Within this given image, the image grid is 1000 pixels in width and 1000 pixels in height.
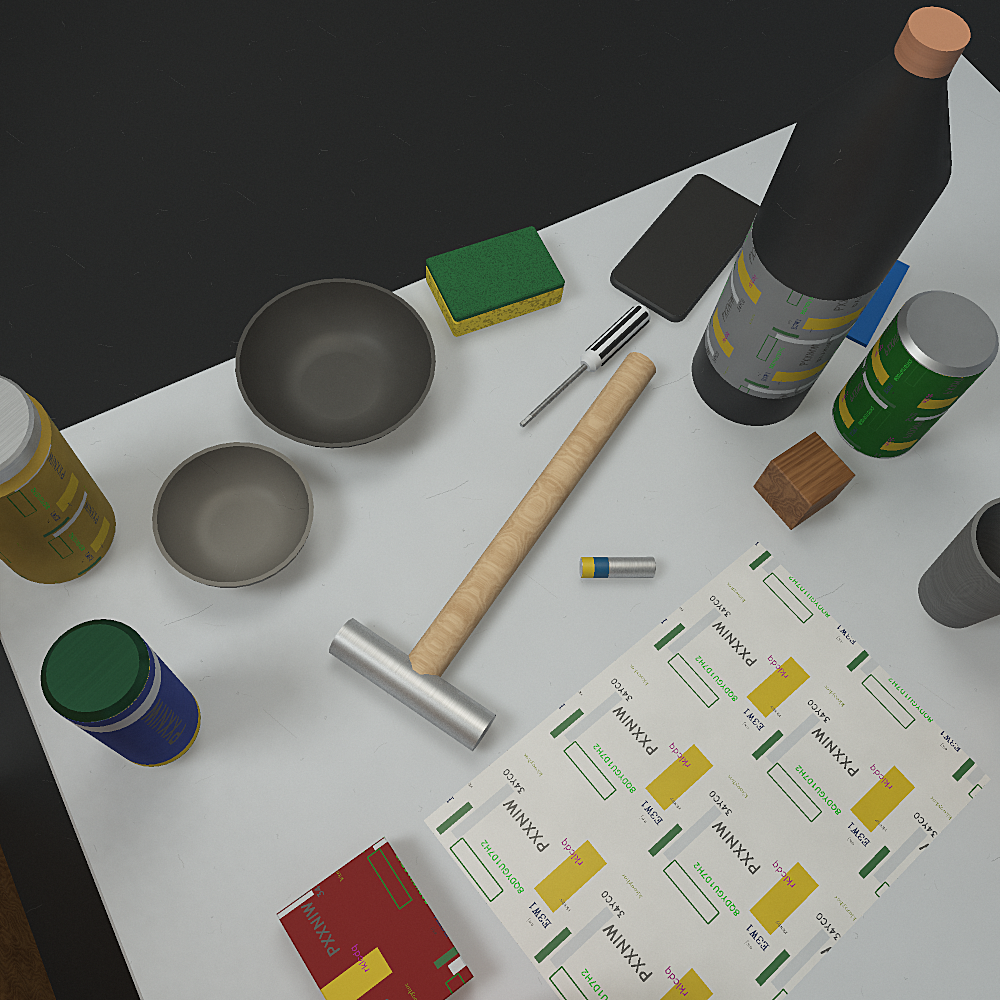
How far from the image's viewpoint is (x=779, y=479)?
2.233 ft

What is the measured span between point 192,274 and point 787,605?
1.164 m

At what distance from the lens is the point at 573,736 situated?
0.632 m

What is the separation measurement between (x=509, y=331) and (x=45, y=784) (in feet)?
2.817

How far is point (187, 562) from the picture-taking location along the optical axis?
647mm

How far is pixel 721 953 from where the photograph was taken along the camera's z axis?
584 mm

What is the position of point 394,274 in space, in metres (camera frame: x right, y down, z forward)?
(-0.165, -0.354, 1.557)

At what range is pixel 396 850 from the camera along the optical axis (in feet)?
1.956

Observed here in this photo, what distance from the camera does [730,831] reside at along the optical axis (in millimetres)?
614

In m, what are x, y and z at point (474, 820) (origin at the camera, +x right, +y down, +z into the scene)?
(-0.016, 0.196, 0.606)

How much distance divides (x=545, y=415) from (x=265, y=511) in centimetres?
21.2

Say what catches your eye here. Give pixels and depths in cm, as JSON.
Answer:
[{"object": "screwdriver", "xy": [601, 350], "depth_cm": 73.7}, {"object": "bowl", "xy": [335, 363], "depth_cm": 73.1}]

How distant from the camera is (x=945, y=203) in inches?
33.15

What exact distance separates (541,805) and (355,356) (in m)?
0.346

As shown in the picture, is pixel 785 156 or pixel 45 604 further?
pixel 45 604

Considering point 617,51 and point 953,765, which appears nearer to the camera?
point 953,765

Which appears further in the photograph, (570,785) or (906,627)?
(906,627)

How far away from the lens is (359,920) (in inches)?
21.81
